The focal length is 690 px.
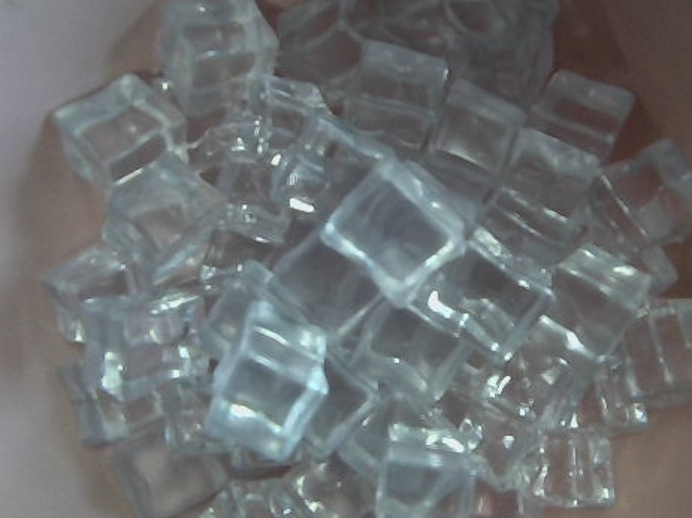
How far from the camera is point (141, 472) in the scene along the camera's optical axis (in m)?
0.193

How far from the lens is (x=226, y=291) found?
0.585 feet

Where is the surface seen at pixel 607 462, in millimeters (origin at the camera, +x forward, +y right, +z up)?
(188, 72, -56)

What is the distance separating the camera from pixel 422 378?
6.92 inches

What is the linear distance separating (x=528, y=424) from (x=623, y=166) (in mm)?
72

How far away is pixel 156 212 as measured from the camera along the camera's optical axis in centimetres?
17.9

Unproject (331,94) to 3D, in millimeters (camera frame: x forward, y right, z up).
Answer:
(175, -4, 42)

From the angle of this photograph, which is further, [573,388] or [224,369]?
[573,388]

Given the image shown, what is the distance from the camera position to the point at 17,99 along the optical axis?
0.521 ft

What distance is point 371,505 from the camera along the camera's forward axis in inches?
7.49

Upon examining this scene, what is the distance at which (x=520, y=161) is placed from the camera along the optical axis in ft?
0.552

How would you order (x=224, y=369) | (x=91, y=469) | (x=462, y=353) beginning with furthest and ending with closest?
(x=91, y=469), (x=462, y=353), (x=224, y=369)

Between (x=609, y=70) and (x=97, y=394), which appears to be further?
(x=97, y=394)

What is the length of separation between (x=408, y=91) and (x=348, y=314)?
0.057 m

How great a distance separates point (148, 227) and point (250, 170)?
3.0cm

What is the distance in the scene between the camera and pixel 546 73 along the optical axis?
167 mm

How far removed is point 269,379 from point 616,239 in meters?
0.091

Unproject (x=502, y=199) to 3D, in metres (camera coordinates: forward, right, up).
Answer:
(0.168, 0.039, 0.015)

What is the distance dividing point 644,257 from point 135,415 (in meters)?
0.139

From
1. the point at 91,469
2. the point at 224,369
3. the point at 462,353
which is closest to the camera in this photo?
the point at 224,369

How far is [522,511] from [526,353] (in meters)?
0.050

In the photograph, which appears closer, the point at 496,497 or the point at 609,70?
the point at 609,70

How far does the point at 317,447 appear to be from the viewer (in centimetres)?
18.2
